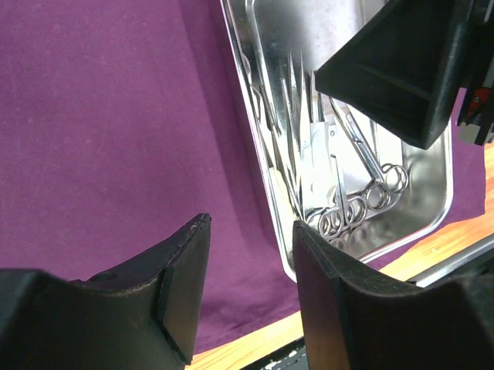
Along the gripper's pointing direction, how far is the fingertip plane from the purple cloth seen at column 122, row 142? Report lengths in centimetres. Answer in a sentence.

Depth-wise, along the approach, the purple cloth seen at column 122, row 142 lies in front of the fingers by 6.0 centimeters.

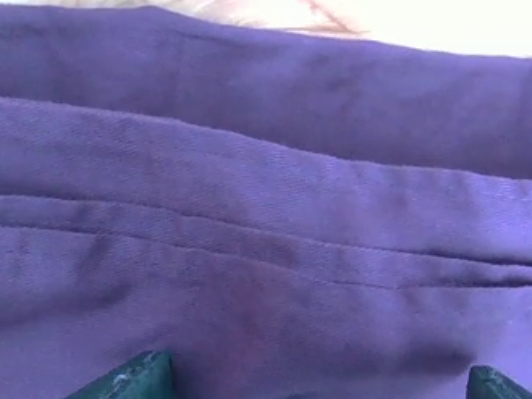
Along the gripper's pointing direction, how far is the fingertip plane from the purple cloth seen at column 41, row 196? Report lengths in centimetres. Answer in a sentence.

Depth-wise, along the approach, the purple cloth lies in front of the fingers by 3.8 centimeters.

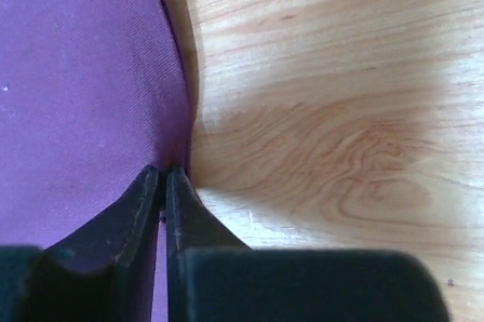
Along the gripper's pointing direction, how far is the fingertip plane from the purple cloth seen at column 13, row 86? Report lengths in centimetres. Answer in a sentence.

Depth-wise, along the approach, the purple cloth seen at column 13, row 86 lies in front of the fingers by 4.2 centimeters.

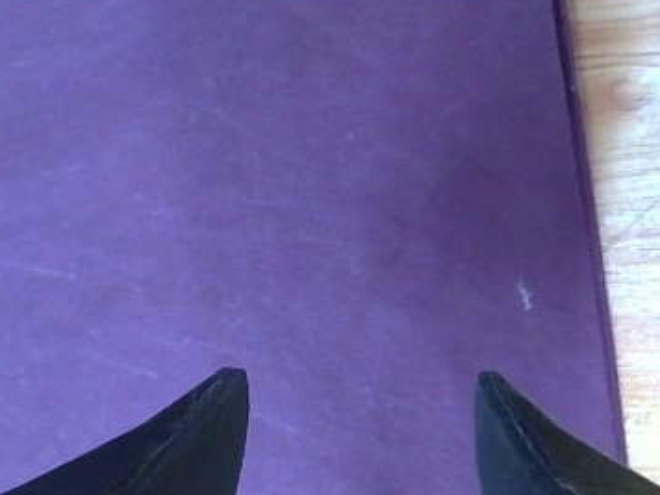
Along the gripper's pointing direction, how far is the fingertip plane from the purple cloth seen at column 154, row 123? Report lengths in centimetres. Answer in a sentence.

Depth-wise, along the approach, the purple cloth lies in front of the fingers by 7.4 centimeters.

